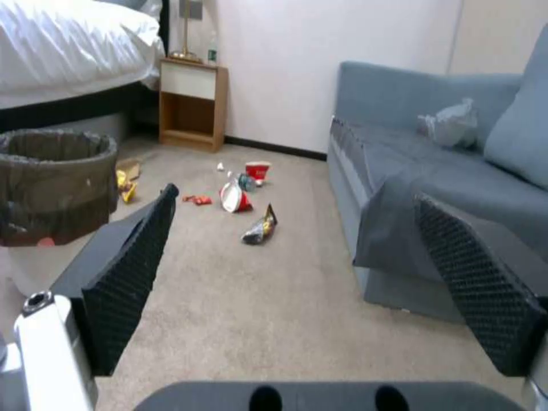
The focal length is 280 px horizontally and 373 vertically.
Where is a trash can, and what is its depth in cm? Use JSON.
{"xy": [54, 190], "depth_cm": 55.8}
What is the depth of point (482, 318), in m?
0.079
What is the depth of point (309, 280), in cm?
84.1
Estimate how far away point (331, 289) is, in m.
0.817
